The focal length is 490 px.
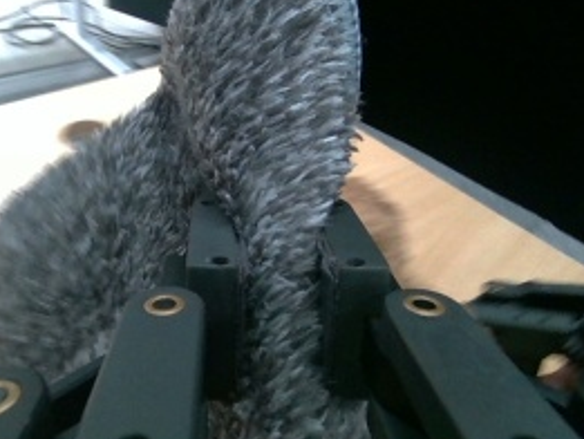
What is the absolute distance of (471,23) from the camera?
0.62m

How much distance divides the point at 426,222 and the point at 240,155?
0.37 metres

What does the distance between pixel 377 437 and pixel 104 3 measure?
86.33 inches

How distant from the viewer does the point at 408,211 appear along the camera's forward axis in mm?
450

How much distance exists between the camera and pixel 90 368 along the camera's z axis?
2.85 inches

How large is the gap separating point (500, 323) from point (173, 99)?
185 mm

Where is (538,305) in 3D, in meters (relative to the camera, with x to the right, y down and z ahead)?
(0.113, 0.040, 0.236)

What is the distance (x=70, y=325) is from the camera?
0.11 metres

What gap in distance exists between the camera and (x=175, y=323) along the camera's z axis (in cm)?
7.0

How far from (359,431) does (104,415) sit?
51 millimetres

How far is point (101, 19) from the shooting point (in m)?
1.98

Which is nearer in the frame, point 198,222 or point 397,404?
point 397,404

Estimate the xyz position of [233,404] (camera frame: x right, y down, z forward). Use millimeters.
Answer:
(-11, 35, 91)

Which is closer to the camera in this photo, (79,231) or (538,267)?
(79,231)

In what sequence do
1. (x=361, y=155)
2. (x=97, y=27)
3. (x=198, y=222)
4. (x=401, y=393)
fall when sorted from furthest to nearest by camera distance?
(x=97, y=27), (x=361, y=155), (x=198, y=222), (x=401, y=393)

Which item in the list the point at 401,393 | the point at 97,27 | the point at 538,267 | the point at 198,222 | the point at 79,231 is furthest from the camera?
the point at 97,27

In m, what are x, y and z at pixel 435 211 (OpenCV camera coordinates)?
(0.128, -0.007, 0.458)

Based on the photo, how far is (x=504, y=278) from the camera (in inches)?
16.09

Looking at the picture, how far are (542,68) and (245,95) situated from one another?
595mm

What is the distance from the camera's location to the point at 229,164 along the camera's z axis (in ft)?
0.33

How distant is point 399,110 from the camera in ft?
2.35

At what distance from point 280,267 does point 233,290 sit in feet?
0.04

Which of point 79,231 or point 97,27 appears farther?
point 97,27
